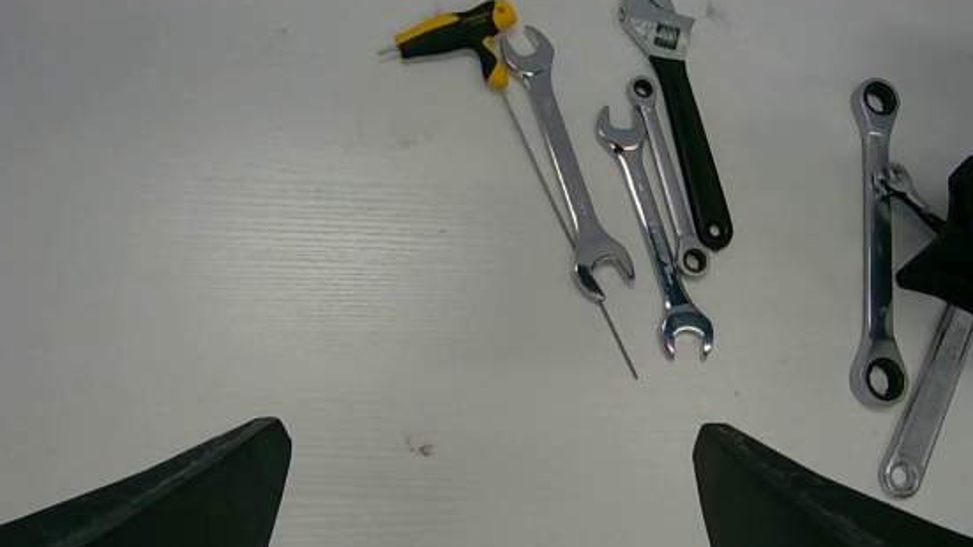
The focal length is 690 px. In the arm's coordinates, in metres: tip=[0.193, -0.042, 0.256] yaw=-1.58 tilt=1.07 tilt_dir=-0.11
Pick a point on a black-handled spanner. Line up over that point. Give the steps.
Black-handled spanner: at (657, 29)
Spot straight below the gripper: (425, 462)
Error right in the image ≈ 0.141 m
Error up in the image ≈ 0.282 m
Image right, in the arm's axes = (cos(yaw), sin(yaw)) = (cos(-1.58), sin(-1.58)) = (-0.009, -1.000)
Image up, in the arm's axes = (-sin(yaw), cos(yaw)) = (1.000, -0.009)
Move = error right × image right + error up × image up = 0.141 × (-0.009, -1.000) + 0.282 × (1.000, -0.009) = (0.281, -0.144) m
Target = tip + move = (0.193, -0.042) + (0.281, -0.144) = (0.474, -0.186) m
Distance to move = √(0.281² + (-0.144)²) = 0.316 m
Already lined up (within 0.02 m)? 0.316 ≥ 0.02, so no
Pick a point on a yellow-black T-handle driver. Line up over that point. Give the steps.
Yellow-black T-handle driver: at (449, 32)
Spot straight below the gripper: (425, 462)
Error right in the image ≈ 0.005 m
Error up in the image ≈ 0.257 m
Image right, in the arm's axes = (cos(yaw), sin(yaw)) = (cos(-1.58), sin(-1.58)) = (-0.009, -1.000)
Image up, in the arm's axes = (-sin(yaw), cos(yaw)) = (1.000, -0.009)
Move = error right × image right + error up × image up = 0.005 × (-0.009, -1.000) + 0.257 × (1.000, -0.009) = (0.257, -0.007) m
Target = tip + move = (0.193, -0.042) + (0.257, -0.007) = (0.450, -0.049) m
Distance to move = √(0.257² + (-0.007)²) = 0.257 m
Already lined up (within 0.02 m)? 0.257 ≥ 0.02, so no
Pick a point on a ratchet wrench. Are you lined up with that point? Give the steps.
Ratchet wrench: at (878, 376)
Spot straight below the gripper: (425, 462)
Error right in the image ≈ 0.288 m
Error up in the image ≈ 0.058 m
Image right, in the arm's axes = (cos(yaw), sin(yaw)) = (cos(-1.58), sin(-1.58)) = (-0.009, -1.000)
Image up, in the arm's axes = (-sin(yaw), cos(yaw)) = (1.000, -0.009)
Move = error right × image right + error up × image up = 0.288 × (-0.009, -1.000) + 0.058 × (1.000, -0.009) = (0.055, -0.289) m
Target = tip + move = (0.193, -0.042) + (0.055, -0.289) = (0.248, -0.331) m
Distance to move = √(0.055² + (-0.289)²) = 0.294 m
Lined up (within 0.02 m)? 0.294 ≥ 0.02, so no
